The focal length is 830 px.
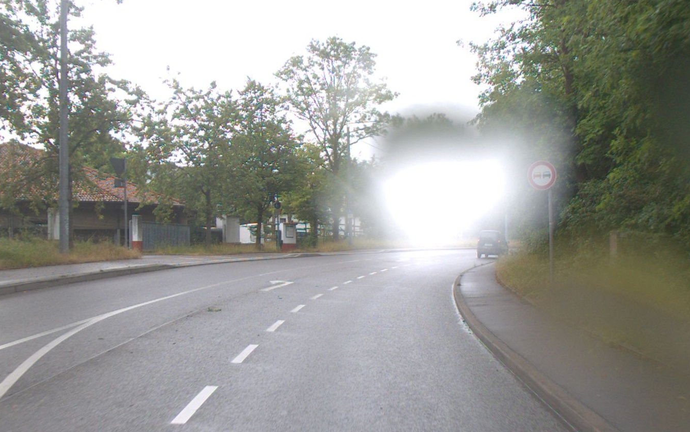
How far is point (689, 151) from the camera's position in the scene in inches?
424

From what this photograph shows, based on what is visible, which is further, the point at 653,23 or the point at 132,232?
the point at 132,232

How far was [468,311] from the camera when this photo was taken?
610 inches

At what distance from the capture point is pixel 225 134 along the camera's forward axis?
40418mm

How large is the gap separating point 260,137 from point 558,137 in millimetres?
28653

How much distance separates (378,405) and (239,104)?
1622 inches

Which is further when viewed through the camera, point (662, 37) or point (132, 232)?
point (132, 232)

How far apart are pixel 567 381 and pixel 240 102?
41.1 meters

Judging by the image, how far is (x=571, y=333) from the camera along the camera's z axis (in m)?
11.3

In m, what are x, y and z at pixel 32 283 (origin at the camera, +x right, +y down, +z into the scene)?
(-6.64, 1.37, 17.61)

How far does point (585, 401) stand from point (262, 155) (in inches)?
1557

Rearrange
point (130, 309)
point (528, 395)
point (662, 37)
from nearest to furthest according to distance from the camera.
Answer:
1. point (528, 395)
2. point (662, 37)
3. point (130, 309)

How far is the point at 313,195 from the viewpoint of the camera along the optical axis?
5934 centimetres

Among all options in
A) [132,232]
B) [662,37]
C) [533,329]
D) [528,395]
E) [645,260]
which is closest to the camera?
[528,395]

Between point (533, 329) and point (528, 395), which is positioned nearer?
point (528, 395)

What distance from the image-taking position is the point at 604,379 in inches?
311

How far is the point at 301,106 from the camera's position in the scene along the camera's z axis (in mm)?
63636

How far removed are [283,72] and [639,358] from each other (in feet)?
189

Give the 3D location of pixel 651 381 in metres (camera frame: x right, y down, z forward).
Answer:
(2.87, 1.47, 7.72)

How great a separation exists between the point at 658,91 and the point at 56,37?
75.3 ft

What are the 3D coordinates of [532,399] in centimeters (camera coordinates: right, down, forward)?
(175, 163, 769)

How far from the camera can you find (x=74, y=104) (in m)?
28.3

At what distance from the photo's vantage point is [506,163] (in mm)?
23168
